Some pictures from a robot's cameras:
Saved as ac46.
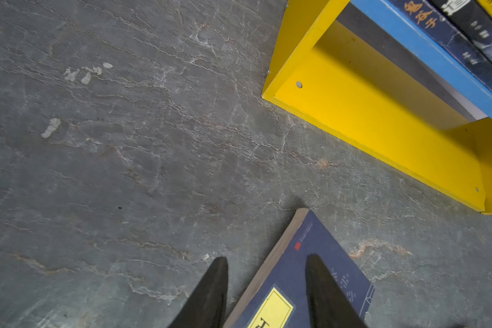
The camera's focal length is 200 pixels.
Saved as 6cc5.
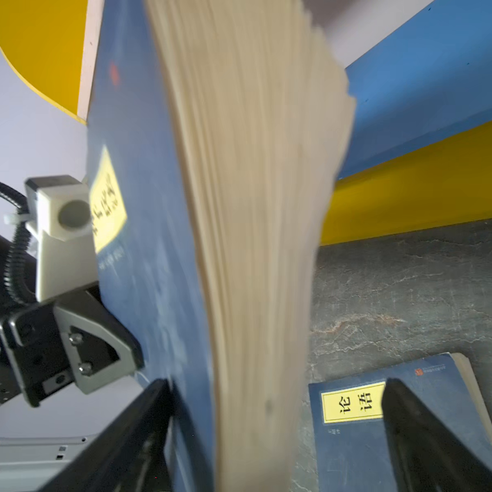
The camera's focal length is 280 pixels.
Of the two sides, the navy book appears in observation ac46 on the right.
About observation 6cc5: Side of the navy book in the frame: right.
